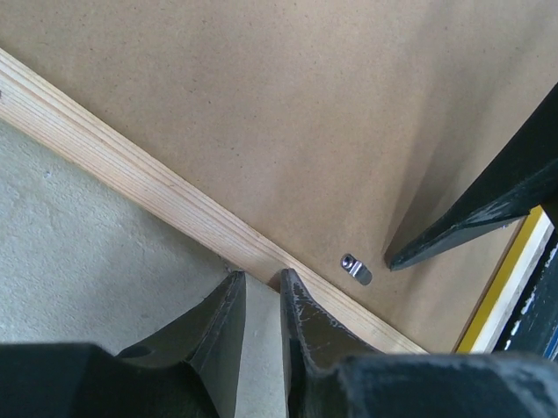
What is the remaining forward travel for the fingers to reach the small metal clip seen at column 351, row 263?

Approx. 23 millimetres.

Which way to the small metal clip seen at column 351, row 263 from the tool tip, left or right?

Right.

